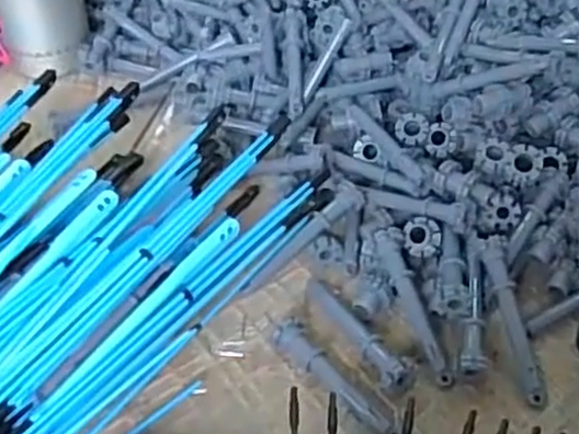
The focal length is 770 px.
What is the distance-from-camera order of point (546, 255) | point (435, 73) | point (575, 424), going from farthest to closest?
point (435, 73)
point (546, 255)
point (575, 424)

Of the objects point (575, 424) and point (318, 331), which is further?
point (318, 331)

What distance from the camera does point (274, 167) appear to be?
0.56 meters

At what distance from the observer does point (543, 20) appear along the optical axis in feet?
1.78

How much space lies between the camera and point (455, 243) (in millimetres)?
468

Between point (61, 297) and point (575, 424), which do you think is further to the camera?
point (61, 297)

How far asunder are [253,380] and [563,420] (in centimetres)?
16.9

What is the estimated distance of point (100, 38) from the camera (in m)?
0.70

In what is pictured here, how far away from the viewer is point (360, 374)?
444 millimetres

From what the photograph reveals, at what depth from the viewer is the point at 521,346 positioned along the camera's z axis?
0.43 meters

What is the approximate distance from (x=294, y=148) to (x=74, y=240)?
0.569 feet

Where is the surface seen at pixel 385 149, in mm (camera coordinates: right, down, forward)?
(66, -46, 527)

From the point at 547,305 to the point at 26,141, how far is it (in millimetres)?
400

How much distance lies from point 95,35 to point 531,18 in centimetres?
39.5

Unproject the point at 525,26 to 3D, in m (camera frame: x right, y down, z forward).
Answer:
(0.176, -0.141, 0.547)

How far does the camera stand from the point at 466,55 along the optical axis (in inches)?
21.39

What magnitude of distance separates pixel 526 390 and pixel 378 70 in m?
0.27

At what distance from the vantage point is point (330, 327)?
470mm

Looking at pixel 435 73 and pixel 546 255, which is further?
pixel 435 73

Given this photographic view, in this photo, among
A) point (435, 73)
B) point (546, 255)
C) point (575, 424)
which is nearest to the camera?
point (575, 424)

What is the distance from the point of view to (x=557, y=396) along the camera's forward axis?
0.42m

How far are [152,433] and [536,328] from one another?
0.714ft

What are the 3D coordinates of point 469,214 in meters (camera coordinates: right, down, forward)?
(0.112, -0.001, 0.473)
